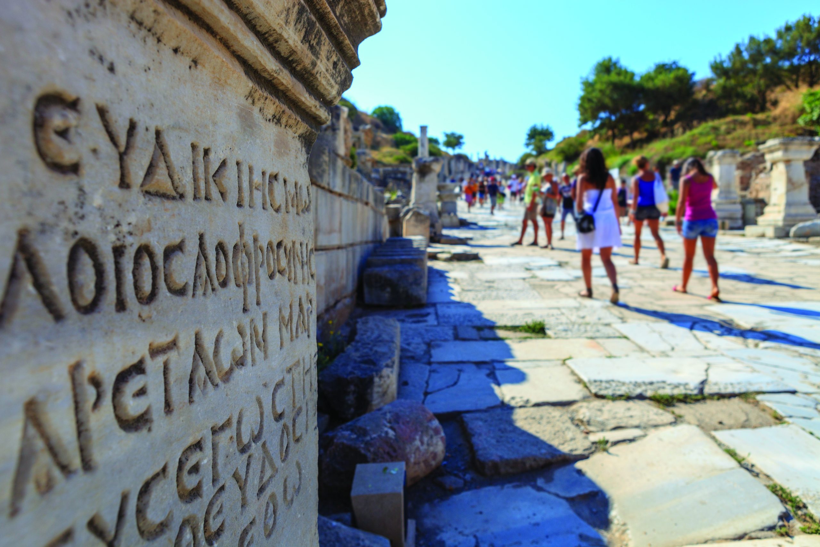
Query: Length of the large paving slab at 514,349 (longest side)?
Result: Looks like 1.50 m.
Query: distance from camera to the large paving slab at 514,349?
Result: Close to 4.80 m.
